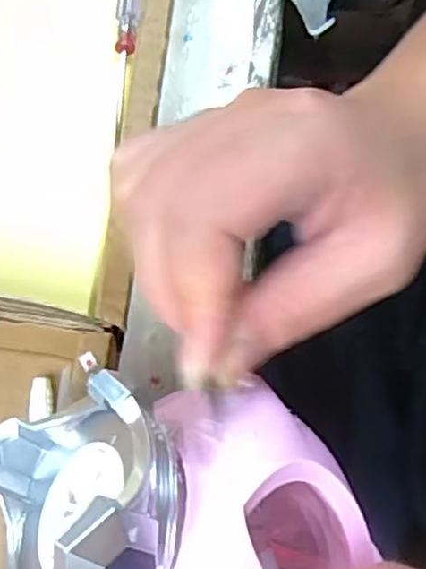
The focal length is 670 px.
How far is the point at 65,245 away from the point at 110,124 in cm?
6.5

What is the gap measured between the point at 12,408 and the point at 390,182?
180mm

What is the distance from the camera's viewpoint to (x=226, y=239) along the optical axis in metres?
0.165

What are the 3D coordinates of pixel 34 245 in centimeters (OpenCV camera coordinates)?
(-8.2, -1.8, 29.7)

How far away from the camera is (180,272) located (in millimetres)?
168

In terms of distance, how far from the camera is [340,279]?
186 mm

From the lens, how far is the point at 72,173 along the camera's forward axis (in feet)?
1.015

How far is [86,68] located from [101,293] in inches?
5.48

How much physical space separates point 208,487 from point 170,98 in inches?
8.47

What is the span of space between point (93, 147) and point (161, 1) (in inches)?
2.95

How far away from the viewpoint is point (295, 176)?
167 millimetres

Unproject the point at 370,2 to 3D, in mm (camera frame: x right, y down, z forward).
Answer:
(208, -382, 934)

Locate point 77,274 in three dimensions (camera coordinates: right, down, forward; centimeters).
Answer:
(-6.2, -0.5, 29.7)

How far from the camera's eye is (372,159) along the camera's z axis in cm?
18.5

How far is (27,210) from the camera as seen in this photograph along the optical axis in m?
0.301

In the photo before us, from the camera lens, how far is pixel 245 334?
0.179m

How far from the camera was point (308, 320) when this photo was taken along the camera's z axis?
18.5 centimetres

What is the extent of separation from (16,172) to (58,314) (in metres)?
0.099
